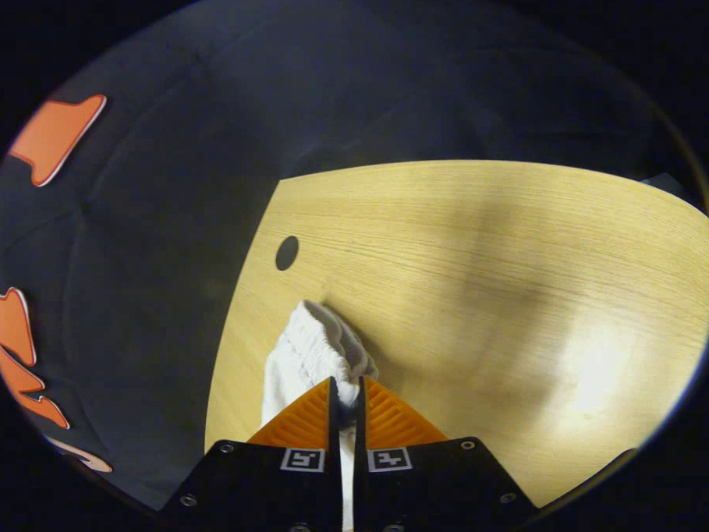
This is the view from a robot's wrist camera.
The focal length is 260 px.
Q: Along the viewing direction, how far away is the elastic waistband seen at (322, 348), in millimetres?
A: Around 157 mm.
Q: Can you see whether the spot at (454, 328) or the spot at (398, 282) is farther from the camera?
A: The spot at (398, 282) is more distant.
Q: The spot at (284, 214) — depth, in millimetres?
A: Roughly 390 mm from the viewpoint.
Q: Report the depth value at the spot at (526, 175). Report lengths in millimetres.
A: 171 mm, roughly.
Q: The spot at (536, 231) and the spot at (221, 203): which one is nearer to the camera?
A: The spot at (536, 231) is closest.
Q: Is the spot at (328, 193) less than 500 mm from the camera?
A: yes
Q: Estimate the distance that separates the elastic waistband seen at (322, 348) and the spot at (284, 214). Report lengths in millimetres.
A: Just about 297 mm.
